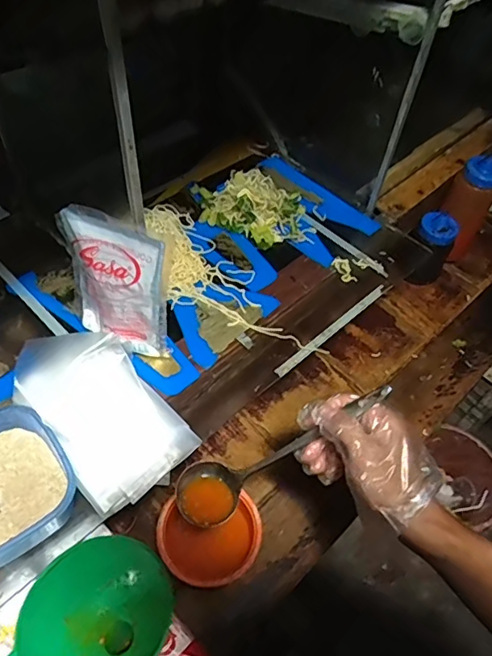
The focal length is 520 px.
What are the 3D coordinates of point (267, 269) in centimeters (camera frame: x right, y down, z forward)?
(2.8, -7.6, 67.5)

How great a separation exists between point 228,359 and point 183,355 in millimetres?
52

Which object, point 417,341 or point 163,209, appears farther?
point 417,341

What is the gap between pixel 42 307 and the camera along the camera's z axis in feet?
2.03

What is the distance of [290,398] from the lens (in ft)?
2.37

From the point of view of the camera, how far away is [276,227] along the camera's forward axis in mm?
711

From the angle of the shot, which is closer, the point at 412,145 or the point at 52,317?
the point at 52,317

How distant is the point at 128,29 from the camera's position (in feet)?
1.73

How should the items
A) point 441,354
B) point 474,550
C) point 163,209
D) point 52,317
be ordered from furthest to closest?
point 441,354 → point 163,209 → point 52,317 → point 474,550

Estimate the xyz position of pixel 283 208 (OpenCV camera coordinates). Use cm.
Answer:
(5.3, -16.8, 72.8)

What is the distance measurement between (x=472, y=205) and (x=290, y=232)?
1.107ft

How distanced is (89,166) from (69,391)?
0.33 meters

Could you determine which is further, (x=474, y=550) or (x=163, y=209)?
(x=163, y=209)

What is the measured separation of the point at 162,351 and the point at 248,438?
18.4 centimetres

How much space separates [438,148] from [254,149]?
0.30 metres

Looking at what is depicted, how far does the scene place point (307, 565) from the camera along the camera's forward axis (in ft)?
1.98

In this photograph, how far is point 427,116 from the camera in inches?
40.90

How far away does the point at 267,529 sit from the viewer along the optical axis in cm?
61.7

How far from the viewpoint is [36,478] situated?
1.519 ft

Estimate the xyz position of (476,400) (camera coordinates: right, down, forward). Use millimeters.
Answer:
(582, 184, 1312)

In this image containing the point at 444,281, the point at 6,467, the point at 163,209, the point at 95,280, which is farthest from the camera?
the point at 444,281

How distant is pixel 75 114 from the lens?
660mm

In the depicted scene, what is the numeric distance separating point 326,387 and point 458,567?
13.52 inches
